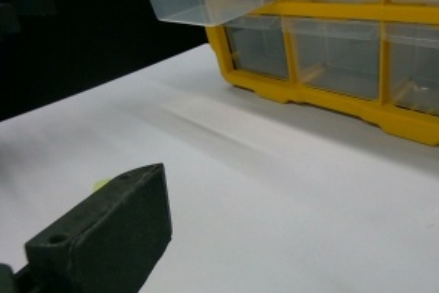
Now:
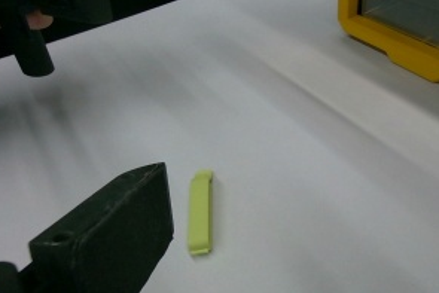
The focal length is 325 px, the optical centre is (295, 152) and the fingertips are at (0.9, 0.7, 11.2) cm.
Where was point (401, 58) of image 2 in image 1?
[263, 92]
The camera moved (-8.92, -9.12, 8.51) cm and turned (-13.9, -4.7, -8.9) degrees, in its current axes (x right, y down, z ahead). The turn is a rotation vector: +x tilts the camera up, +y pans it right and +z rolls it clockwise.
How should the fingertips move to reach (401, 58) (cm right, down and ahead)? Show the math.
Match in image 1: (263, 92)
Lens distortion: small
With the camera's turn undone = (263, 92) rotated by (13.9, 4.7, 8.9) degrees = (305, 3)
Shift in x = 305 − 401 = -96 px
Pixels from centre = 305 − 295 = 10 px
Depth = (focal length × move right − pixels from centre × move ahead) ÷ shift = (325 × (-8.92) − 10 × 8.51) ÷ (-96) = (-2899 − 85.1) ÷ (-96) = -2984.1 ÷ (-96) = 31.1 cm
Right of the camera = (x − centre x) × depth ÷ focal length = (401 − 295) × 31.1 ÷ 325 = 10.1 cm
Down from the camera = (y − centre y) × depth ÷ focal length = (58 − 152) × 31.1 ÷ 325 = -9.0 cm
From the fingertips = (right, down, depth) − fingertips = (10.1, -9.0, 31.1) − (0.9, 0.7, 11.2) = (9.2, -9.7, 19.9) cm
Between the fingers? no
